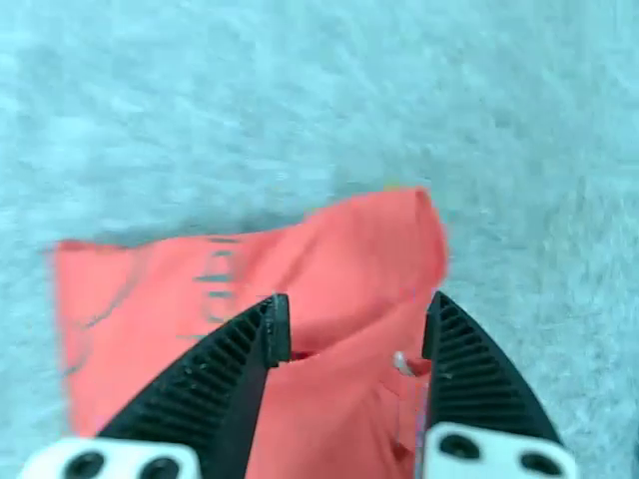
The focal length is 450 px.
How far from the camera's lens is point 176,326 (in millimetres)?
204

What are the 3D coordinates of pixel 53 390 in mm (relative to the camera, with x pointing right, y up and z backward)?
(-122, -75, -218)

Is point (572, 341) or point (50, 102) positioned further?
point (572, 341)

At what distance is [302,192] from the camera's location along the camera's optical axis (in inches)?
7.99

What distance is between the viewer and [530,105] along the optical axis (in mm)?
206

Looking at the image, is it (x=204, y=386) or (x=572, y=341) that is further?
(x=572, y=341)

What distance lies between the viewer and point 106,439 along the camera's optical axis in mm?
78

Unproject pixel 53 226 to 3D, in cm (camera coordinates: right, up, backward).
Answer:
(-11.4, 0.4, -20.5)

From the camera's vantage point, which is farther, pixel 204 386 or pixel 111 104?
pixel 111 104

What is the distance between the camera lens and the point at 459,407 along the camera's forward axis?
85 mm

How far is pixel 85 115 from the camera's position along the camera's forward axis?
0.196m

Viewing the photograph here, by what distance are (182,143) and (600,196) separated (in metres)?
0.197

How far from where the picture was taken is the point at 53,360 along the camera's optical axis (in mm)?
215

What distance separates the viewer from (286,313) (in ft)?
0.406

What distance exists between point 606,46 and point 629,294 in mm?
121

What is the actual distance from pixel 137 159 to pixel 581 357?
23.9cm

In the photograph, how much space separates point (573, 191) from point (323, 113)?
0.125 meters

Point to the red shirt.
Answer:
(300, 270)
